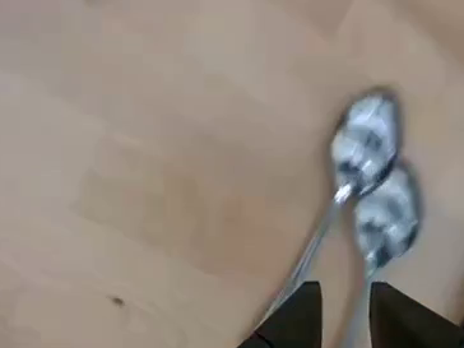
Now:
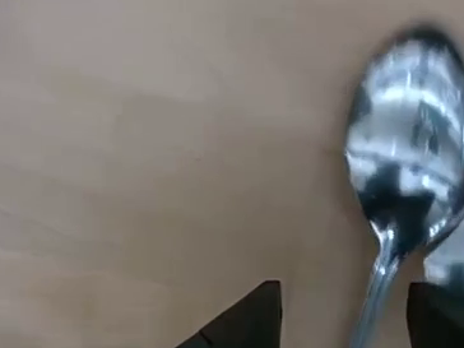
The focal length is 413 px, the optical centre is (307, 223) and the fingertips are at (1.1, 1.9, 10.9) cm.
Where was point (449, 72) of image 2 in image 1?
[390, 114]
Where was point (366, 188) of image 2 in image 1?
[341, 157]
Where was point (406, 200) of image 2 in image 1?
[357, 167]
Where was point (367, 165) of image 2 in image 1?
[343, 147]
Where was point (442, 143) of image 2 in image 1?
[379, 145]
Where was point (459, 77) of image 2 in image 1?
[394, 117]
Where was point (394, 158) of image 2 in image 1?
[355, 150]
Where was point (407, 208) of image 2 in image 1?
[357, 171]
